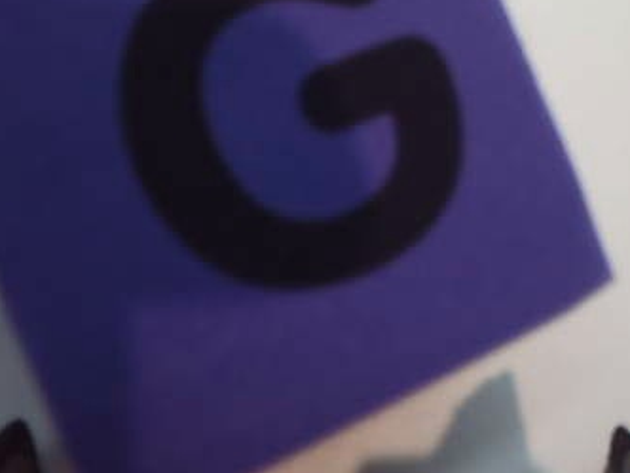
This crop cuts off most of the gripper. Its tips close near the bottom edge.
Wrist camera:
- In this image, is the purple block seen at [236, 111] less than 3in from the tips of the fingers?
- Yes.
